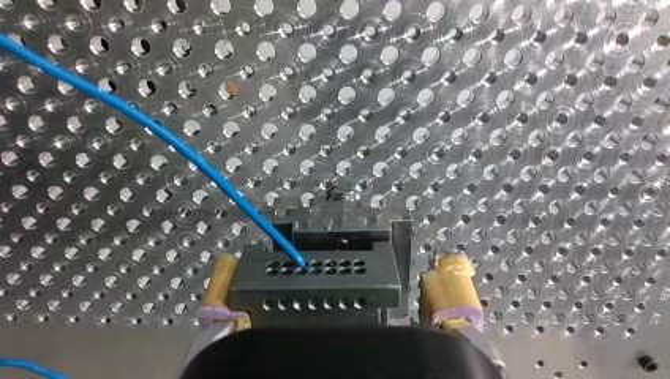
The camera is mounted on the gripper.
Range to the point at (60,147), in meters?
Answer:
approx. 0.258 meters
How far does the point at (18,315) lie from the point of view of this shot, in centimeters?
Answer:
approx. 30.7 centimeters
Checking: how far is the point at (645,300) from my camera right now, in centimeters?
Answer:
approx. 30.5 centimeters
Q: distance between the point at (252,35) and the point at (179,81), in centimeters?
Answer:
approx. 4.5 centimeters
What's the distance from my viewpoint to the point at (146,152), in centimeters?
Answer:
approx. 26.0 centimeters
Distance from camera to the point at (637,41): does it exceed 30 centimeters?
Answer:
nope
